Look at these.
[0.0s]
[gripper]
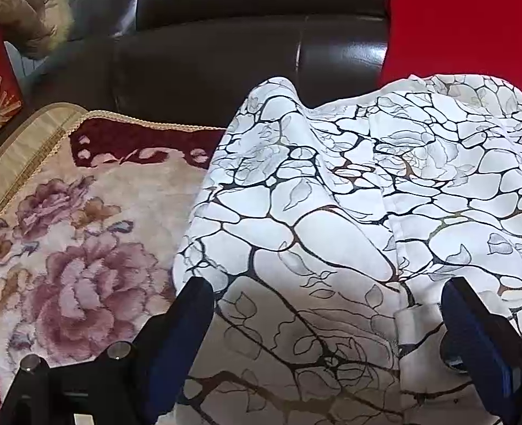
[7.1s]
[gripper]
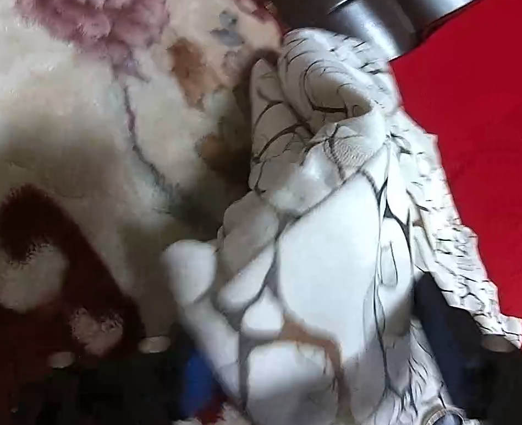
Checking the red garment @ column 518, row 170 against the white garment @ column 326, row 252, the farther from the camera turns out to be the red garment.
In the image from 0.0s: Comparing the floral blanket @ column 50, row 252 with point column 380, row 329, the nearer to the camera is point column 380, row 329.
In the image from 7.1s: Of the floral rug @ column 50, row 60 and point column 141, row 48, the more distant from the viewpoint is point column 141, row 48.
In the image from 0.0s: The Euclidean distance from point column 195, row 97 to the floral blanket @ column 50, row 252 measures 31.5 cm.
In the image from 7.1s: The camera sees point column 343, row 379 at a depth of 9.1 cm.
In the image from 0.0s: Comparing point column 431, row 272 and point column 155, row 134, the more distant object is point column 155, row 134.
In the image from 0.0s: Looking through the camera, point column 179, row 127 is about 47.4 cm away.
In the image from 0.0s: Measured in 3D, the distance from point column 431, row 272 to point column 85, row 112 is 55.7 cm.
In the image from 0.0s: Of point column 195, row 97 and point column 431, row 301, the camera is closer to point column 431, row 301.
